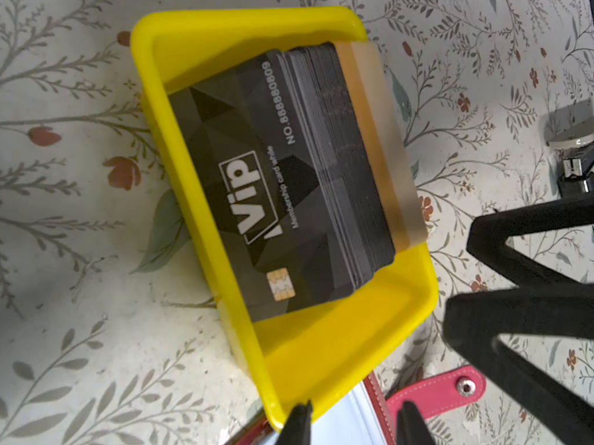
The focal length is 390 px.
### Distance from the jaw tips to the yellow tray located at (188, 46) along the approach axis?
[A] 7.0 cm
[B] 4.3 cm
A

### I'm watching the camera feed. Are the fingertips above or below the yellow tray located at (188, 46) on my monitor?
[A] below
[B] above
A

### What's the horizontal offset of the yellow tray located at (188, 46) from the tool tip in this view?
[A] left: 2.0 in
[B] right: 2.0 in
A

